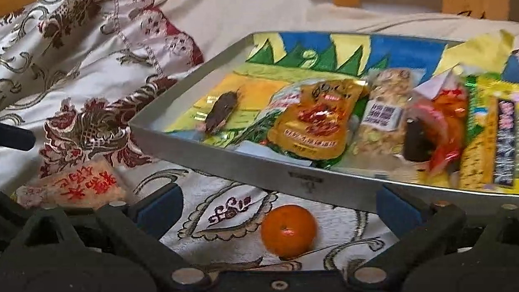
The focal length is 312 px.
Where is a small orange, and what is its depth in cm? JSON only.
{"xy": [288, 230], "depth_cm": 17.2}
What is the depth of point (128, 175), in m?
0.255
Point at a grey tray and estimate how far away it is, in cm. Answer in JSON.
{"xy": [276, 178], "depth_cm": 21.4}
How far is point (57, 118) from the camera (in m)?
0.267
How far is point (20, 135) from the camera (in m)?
0.187
